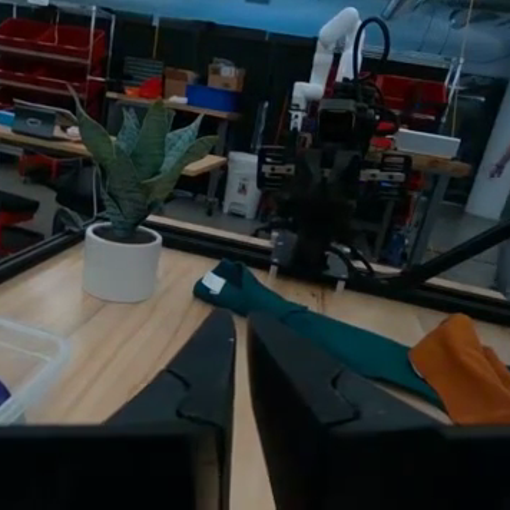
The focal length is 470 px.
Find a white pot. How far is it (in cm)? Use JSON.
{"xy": [121, 264], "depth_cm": 56.1}
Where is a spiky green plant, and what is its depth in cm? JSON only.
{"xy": [141, 159], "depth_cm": 55.0}
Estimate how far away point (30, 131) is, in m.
2.375
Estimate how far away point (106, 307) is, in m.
0.557
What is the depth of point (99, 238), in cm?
56.0
